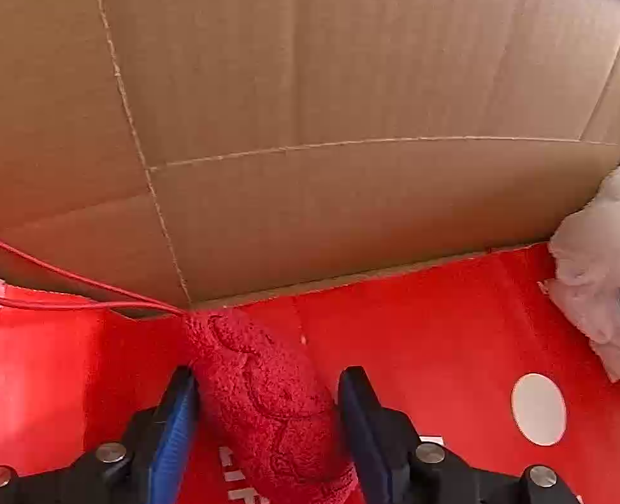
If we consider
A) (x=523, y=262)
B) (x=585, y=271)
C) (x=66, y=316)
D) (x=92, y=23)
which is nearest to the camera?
(x=92, y=23)

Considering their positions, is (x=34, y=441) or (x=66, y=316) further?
(x=66, y=316)

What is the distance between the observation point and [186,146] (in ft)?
0.294

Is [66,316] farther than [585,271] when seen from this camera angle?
No

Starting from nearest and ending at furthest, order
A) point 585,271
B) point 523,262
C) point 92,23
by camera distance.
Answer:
1. point 92,23
2. point 585,271
3. point 523,262

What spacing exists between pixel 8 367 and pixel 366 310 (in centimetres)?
12.4

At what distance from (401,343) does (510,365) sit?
0.048m

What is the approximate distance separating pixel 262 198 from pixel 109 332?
0.068m

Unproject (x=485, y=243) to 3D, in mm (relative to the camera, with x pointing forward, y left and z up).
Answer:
(168, -81, 5)

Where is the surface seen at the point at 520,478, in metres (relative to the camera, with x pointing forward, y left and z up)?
(0.066, -0.048, -0.048)

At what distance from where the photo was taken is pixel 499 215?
0.153m

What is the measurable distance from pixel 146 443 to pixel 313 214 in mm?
81

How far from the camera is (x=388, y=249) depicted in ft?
0.488

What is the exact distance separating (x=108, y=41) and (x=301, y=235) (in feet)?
0.272

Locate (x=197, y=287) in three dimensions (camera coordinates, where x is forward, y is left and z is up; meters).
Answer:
(0.133, 0.039, -0.012)

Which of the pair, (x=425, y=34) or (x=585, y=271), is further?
(x=585, y=271)

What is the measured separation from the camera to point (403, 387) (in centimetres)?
12.8

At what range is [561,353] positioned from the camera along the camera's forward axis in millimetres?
142

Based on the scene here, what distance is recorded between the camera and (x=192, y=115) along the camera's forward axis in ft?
0.275

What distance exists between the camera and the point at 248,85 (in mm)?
83

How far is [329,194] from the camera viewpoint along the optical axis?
11.7cm

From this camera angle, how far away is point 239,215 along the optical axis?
113 mm

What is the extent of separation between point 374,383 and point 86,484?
96 millimetres
